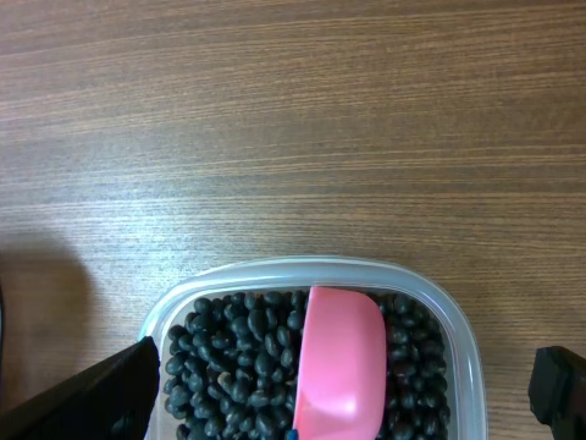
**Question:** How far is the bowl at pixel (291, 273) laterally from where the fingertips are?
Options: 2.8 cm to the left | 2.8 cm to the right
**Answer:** 2.8 cm to the left

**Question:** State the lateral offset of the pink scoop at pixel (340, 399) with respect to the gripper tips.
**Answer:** 0.4 cm to the left

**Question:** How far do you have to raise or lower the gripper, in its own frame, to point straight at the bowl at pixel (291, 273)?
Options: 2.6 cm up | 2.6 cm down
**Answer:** 2.6 cm down

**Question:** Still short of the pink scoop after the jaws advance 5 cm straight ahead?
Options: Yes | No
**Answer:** No

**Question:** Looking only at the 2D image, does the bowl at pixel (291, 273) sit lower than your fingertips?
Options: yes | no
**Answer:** no

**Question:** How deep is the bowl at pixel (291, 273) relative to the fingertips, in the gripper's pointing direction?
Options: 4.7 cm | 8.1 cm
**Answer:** 8.1 cm

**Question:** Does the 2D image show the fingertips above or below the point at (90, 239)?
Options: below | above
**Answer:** below

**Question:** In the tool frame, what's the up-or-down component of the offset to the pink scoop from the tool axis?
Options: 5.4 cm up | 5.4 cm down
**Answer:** 5.4 cm down

